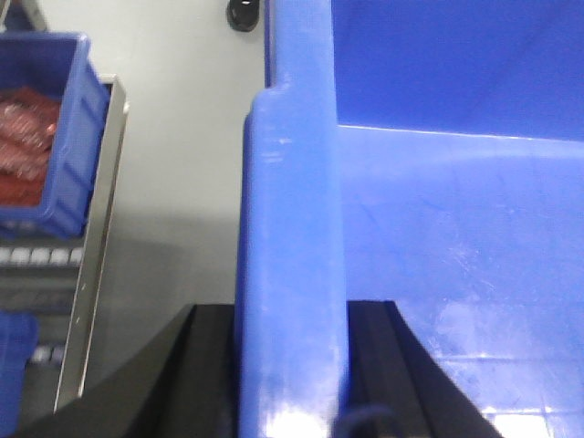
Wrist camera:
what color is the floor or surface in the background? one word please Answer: grey
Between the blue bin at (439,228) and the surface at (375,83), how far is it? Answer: 106 mm
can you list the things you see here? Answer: there's a big blue plastic-looking container up close, a bin with reddish stuff in it, a metal rail, black gripper parts and a small black object at the top.
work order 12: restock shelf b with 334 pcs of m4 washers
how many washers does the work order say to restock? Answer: 334 pcs
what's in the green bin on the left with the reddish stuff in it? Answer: the bin with the reddish stuff is blue, not green, and the contents look like reddish packages or material.
